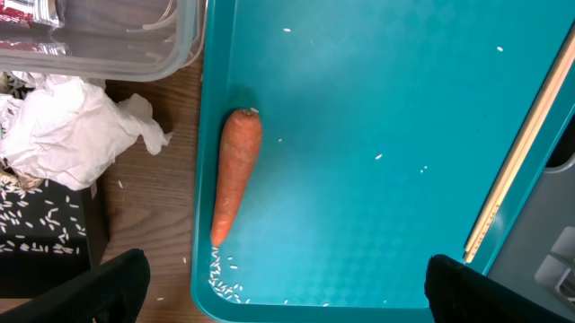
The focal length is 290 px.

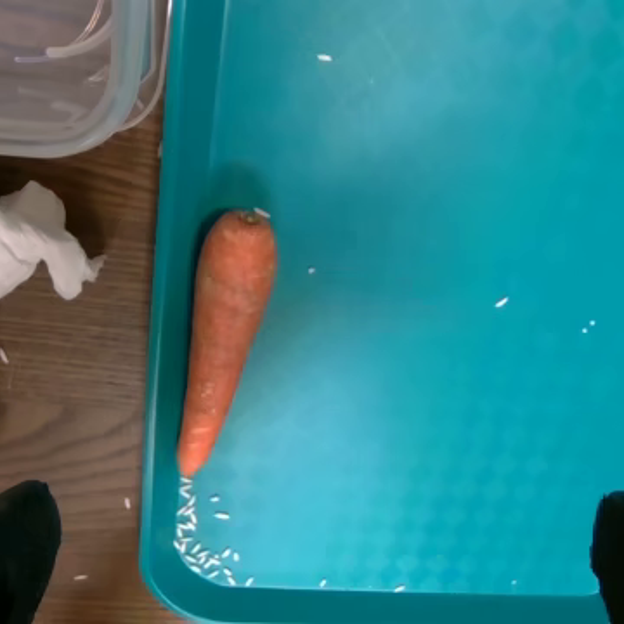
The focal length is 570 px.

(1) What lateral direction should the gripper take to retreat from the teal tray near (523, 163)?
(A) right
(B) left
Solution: B
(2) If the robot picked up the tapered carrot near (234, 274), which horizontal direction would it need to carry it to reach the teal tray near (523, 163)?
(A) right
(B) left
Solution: A
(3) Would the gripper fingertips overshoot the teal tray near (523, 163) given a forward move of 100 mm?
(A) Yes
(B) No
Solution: B
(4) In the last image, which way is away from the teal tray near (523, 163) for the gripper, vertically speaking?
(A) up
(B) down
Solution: B
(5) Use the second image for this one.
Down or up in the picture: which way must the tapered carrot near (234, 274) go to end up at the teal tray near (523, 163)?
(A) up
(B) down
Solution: A
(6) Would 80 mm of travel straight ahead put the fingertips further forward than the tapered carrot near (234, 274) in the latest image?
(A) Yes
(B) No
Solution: B
